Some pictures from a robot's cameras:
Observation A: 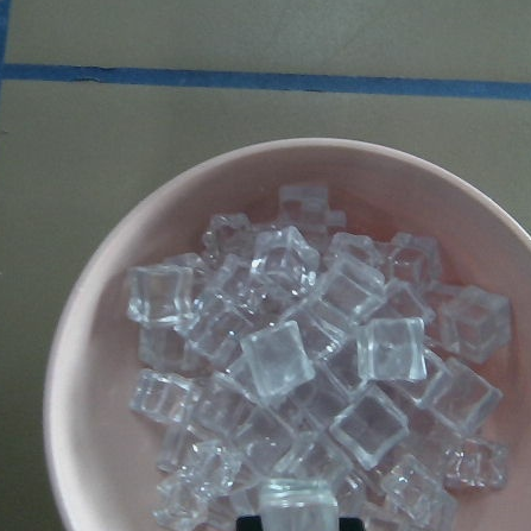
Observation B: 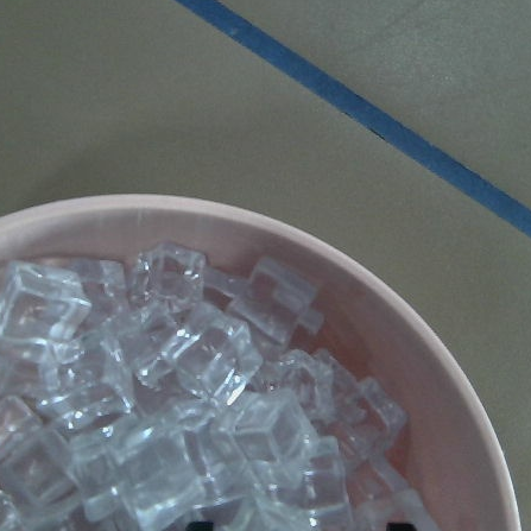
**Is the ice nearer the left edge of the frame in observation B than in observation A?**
yes

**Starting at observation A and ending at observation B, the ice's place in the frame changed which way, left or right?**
left

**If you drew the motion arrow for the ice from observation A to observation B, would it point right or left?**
left

